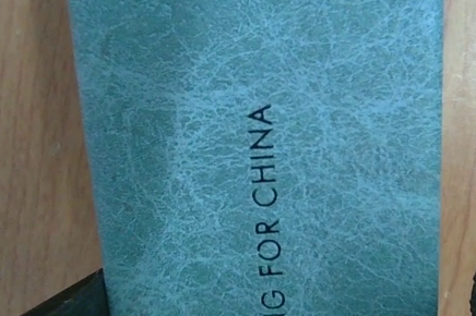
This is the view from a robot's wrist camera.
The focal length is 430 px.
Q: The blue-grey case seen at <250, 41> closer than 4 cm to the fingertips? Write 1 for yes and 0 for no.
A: 0
